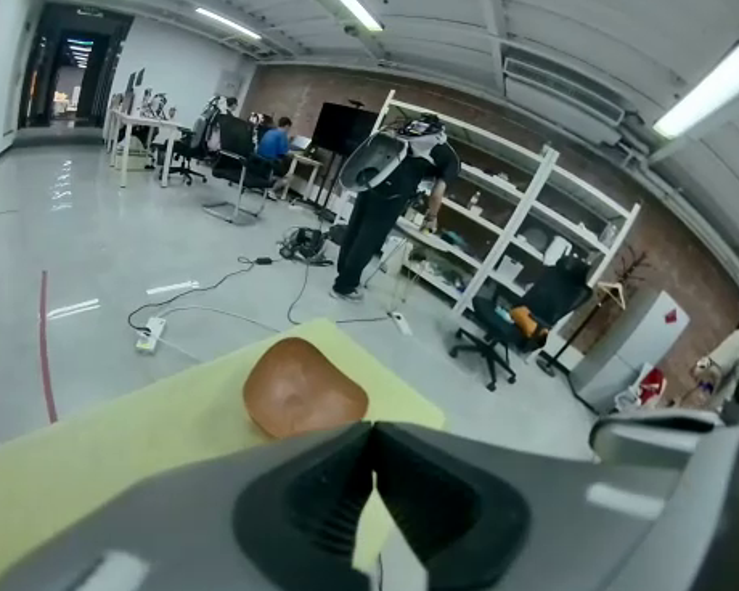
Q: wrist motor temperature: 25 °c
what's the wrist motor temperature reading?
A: the wrist motor is reading 25 °c.
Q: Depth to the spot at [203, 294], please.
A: around 1.19 meters
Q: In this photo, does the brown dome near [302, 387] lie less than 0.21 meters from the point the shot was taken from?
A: no
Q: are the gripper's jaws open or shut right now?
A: the gripper looks closed, with its black fingertips meeting at the front.
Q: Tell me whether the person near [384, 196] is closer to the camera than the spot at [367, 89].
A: yes
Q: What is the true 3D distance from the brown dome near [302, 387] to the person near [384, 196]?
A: around 1.25 meters
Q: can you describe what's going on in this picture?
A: it's a wide-angle view of a workshop or office with a glossy light floor, white shelves, desks and office chairs. someone in dark clothes stands by the shelves while someone in blue sits at a desk further back. up close, a gripper is over a yellow-green surface with a brown rounded object on it.
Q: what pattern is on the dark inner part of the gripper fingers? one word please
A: ridges
